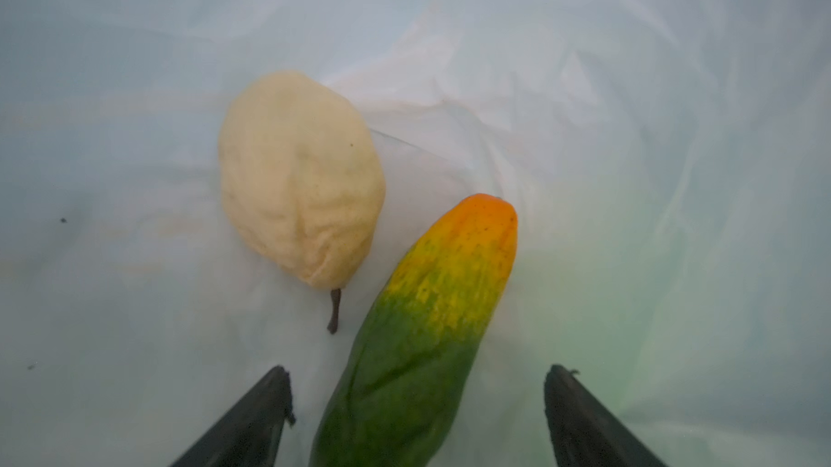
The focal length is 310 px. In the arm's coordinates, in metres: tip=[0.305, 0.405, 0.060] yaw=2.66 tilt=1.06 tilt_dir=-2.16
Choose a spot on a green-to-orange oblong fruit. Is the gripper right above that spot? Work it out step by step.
Green-to-orange oblong fruit: pixel (428, 344)
Spot straight below the gripper: (410, 380)
Gap right in the image ≈ 0.005 m
Gap up in the image ≈ 0.009 m
Image right, in the arm's axes = (cos(yaw), sin(yaw)) = (cos(2.66), sin(2.66)) = (-0.886, 0.463)
Image up, in the arm's axes = (-sin(yaw), cos(yaw)) = (-0.463, -0.886)
Move = gap right × image right + gap up × image up = 0.005 × (-0.886, 0.463) + 0.009 × (-0.463, -0.886) = (-0.009, -0.006) m
New position = tip + move = (0.305, 0.405) + (-0.009, -0.006) = (0.296, 0.399) m
Distance to move = √((-0.009)² + (-0.006)²) = 0.011 m
Lined up (within 0.02 m)? 0.011 < 0.02, so yes
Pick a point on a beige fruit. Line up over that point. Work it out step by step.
Beige fruit: pixel (300, 178)
Spot straight below the gripper: (410, 380)
Gap right in the image ≈ -0.043 m
Gap up in the image ≈ 0.060 m
Image right, in the arm's axes = (cos(yaw), sin(yaw)) = (cos(2.66), sin(2.66)) = (-0.886, 0.463)
Image up, in the arm's axes = (-sin(yaw), cos(yaw)) = (-0.463, -0.886)
Move = gap right × image right + gap up × image up = -0.043 × (-0.886, 0.463) + 0.060 × (-0.463, -0.886) = (0.010, -0.073) m
New position = tip + move = (0.305, 0.405) + (0.010, -0.073) = (0.315, 0.332) m
Distance to move = √(0.010² + (-0.073)²) = 0.074 m
Lined up before the move (within 0.02 m)? 0.074 ≥ 0.02, so no
